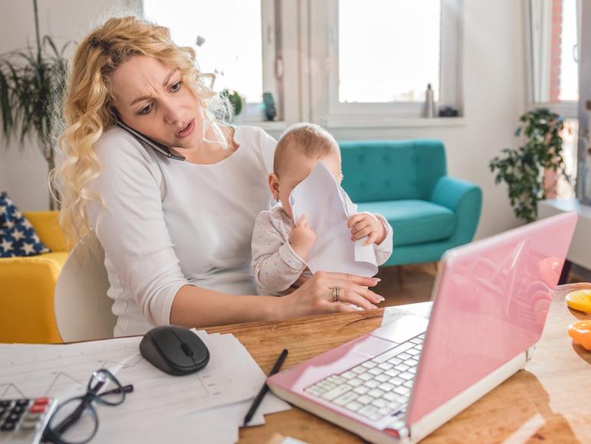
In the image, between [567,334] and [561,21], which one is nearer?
[567,334]

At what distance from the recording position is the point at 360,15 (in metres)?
4.39

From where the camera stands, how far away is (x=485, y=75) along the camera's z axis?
4.56 metres

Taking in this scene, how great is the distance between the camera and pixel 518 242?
2.04 ft

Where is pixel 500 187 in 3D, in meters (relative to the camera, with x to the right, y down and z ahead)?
(1.62, -0.27, 4.65)

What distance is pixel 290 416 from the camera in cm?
68

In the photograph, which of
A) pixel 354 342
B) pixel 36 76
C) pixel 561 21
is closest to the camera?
pixel 354 342

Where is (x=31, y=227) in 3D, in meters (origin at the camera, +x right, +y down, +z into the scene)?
(-1.36, 0.03, 3.15)

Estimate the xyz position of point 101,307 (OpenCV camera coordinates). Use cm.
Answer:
(-40, 18, 126)

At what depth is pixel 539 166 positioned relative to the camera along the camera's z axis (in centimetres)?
395

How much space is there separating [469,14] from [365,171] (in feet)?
5.10

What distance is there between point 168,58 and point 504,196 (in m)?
3.94

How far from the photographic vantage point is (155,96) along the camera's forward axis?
1.21 metres

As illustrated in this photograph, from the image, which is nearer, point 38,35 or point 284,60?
point 38,35

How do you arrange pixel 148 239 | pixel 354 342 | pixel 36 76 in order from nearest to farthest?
pixel 354 342
pixel 148 239
pixel 36 76

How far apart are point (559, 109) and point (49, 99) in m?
3.32

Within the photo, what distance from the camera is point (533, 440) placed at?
614 millimetres

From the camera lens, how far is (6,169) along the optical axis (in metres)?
4.03

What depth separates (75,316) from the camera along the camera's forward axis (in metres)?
1.18

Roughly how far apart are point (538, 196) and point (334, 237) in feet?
10.7

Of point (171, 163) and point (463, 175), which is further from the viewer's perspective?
point (463, 175)

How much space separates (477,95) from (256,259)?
3.77 meters

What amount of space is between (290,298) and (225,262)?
0.31 meters
